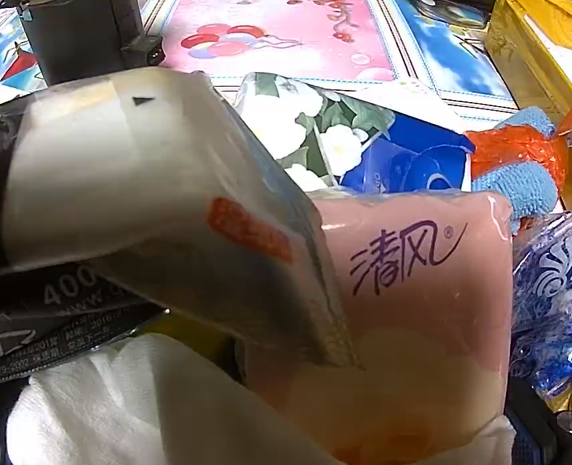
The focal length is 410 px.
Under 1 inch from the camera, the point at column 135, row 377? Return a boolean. false
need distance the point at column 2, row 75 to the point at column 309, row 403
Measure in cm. 26.0 centimeters
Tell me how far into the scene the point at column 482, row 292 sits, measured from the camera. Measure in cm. 6.9 centimeters
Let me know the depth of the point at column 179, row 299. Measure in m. 0.054 meters
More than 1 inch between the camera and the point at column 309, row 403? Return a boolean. true
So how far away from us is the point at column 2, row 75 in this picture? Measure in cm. 20.0 centimeters
